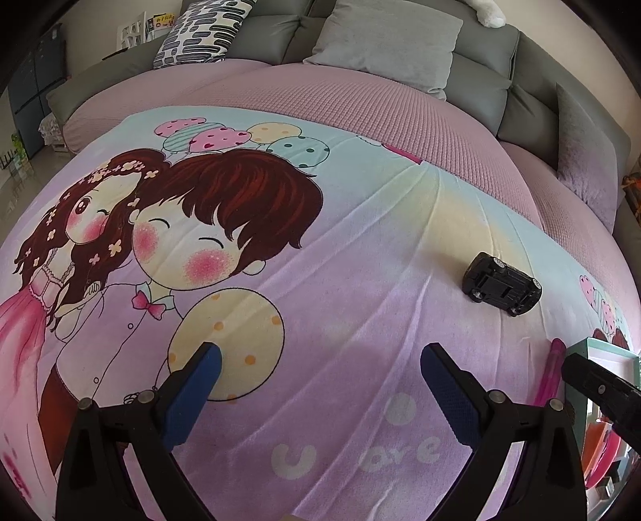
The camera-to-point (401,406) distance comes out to 11.1 centimetres.
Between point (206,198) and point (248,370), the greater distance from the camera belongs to point (206,198).
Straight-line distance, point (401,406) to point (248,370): 8.1 centimetres.
